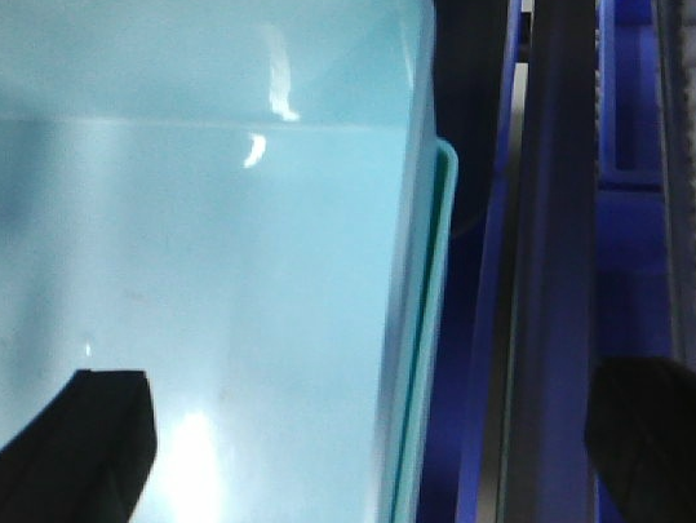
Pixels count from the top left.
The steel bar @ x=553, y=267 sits 32.1 cm from the camera.
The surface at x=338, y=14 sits 22.1 cm from the camera.
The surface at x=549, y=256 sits 32.4 cm from the camera.
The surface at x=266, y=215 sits 28.1 cm from the camera.
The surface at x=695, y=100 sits 38.9 cm from the camera.
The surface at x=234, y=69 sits 25.5 cm from the camera.
